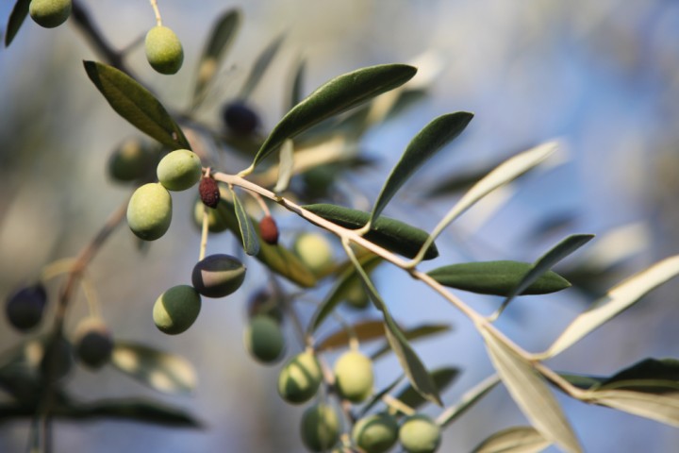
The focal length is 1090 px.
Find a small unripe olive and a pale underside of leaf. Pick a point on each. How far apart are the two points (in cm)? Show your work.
Small unripe olive: pixel (150, 211), depth ≈ 32.4 cm
Pale underside of leaf: pixel (490, 185), depth ≈ 33.3 cm
Offset in the image plane ≈ 10.2 cm
Depth offset = 33.3 - 32.4 = 0.9 cm
Total distance = √(offset in the image plane² + depth offset²) = √(10.2² + 0.9²) = 10.2 cm
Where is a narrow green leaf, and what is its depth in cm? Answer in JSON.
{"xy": [334, 102], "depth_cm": 34.1}
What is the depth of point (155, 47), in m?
0.341
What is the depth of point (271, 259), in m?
0.390
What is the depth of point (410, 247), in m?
0.346
